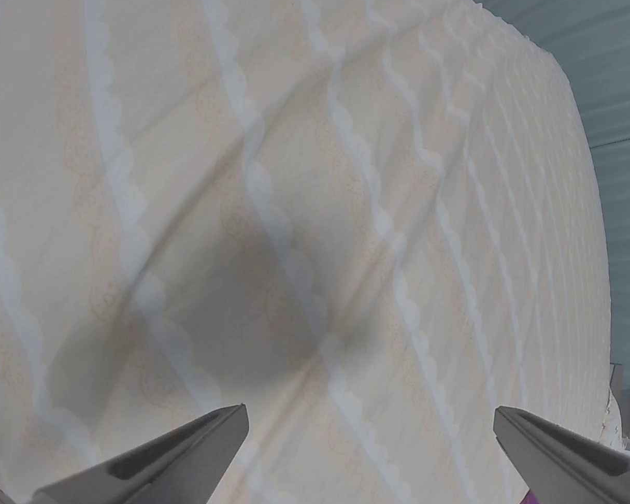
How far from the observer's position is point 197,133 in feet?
0.463

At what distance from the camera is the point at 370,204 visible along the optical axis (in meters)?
0.186

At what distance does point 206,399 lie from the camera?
12.9 centimetres

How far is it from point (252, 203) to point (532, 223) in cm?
37.3

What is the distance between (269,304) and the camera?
0.150 meters

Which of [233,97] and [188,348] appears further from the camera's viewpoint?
[233,97]

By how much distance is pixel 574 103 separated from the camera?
0.608 metres

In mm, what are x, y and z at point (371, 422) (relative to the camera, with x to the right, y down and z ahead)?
(38, 125, 171)

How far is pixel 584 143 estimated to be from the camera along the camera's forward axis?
23.38 inches

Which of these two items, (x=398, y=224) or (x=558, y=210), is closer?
(x=398, y=224)

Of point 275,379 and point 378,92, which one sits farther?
point 378,92

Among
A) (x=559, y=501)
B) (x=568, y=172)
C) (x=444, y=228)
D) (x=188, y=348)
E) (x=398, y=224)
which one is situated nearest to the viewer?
(x=559, y=501)

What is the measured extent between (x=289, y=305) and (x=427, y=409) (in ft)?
0.512

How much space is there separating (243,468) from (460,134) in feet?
1.094

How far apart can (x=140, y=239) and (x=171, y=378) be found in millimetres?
71

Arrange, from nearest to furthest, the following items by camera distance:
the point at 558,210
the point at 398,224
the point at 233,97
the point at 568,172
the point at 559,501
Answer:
the point at 559,501, the point at 233,97, the point at 398,224, the point at 558,210, the point at 568,172

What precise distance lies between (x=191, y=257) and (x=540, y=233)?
435 millimetres

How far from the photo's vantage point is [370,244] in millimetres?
182

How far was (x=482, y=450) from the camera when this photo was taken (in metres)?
0.227

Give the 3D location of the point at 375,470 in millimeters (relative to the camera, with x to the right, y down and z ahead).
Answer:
(41, 172, 168)

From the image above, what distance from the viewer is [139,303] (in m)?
0.122

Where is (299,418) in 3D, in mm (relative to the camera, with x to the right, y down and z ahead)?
(-13, 102, 149)

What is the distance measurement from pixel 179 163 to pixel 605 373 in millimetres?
1482
